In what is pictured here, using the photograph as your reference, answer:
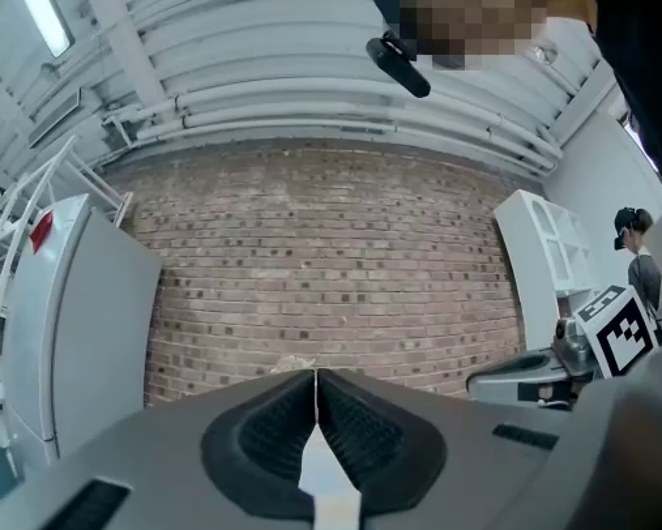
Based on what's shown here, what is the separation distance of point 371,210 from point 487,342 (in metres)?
1.086

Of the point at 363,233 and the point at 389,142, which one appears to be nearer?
the point at 363,233

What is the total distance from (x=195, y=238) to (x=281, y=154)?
87.1 cm

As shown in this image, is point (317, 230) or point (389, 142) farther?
point (389, 142)

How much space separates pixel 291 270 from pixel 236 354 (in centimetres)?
50.6

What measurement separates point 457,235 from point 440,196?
33.3 centimetres

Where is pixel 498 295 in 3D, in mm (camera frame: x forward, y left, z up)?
(1108, -1116, -190)

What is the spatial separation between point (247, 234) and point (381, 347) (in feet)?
3.141

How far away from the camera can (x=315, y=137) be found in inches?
58.51

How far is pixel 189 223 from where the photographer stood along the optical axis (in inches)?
42.49

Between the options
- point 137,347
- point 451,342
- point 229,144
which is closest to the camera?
point 137,347

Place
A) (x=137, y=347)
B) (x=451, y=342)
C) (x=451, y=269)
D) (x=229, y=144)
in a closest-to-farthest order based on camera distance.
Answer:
(x=137, y=347), (x=451, y=342), (x=451, y=269), (x=229, y=144)

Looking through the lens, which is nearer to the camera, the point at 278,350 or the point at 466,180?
the point at 278,350

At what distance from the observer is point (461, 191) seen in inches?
55.92

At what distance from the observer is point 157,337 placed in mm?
812

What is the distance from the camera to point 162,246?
1009 mm

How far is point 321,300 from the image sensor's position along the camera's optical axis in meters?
0.978

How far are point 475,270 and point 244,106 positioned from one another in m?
1.955

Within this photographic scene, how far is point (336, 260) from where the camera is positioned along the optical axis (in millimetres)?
1071

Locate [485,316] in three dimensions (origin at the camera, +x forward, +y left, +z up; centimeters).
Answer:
(104.4, -95.7, -30.6)

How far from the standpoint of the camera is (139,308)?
0.706 meters

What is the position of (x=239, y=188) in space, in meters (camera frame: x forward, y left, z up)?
(1.207, 0.605, 0.521)

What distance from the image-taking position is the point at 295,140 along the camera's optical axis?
145.4 cm
